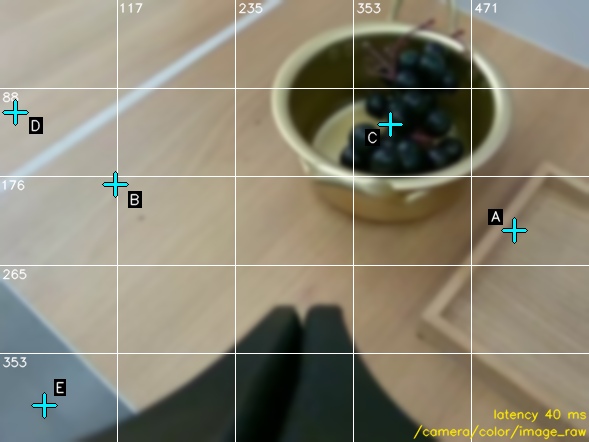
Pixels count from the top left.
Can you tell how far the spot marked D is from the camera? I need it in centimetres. 51.3 centimetres
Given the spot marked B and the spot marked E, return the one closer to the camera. the spot marked B
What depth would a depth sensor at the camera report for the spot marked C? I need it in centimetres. 41.9 centimetres
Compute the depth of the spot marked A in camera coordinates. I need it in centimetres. 39.4 centimetres
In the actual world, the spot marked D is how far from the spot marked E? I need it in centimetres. 75.5 centimetres
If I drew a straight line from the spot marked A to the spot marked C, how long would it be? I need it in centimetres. 11.6 centimetres
